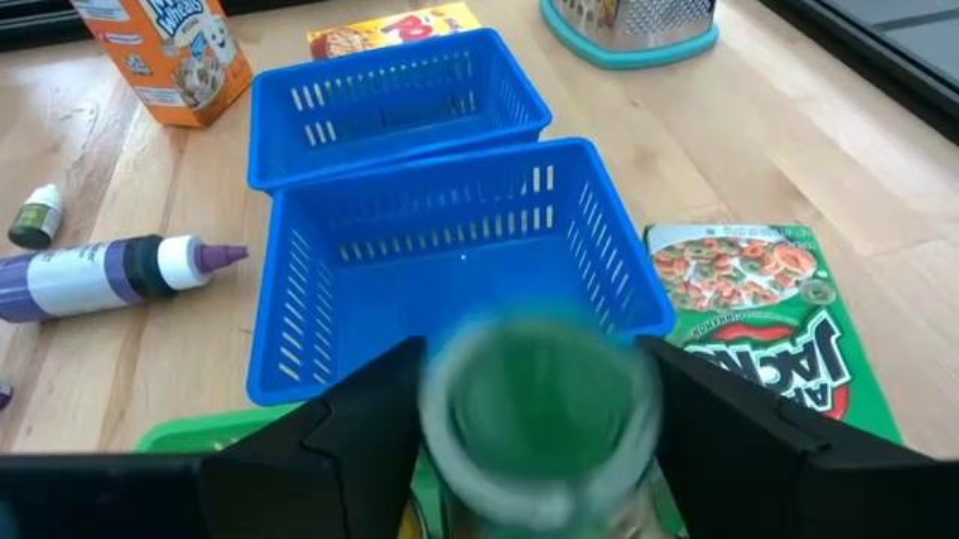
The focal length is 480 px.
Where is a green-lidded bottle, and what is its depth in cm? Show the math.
Location: (541, 410)
Edges: (423, 428), (658, 428)
Size in the image = 658 - 423 = 235 px
Actual size ≈ 3.9 cm
Distance from the camera = focal length * actual size / size in the image = 480 * 3.9 / 235 = 8.0 cm
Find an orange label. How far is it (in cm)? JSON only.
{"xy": [168, 42], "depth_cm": 31.6}
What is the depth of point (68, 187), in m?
0.326
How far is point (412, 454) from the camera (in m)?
0.091
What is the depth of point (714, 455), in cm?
7.4
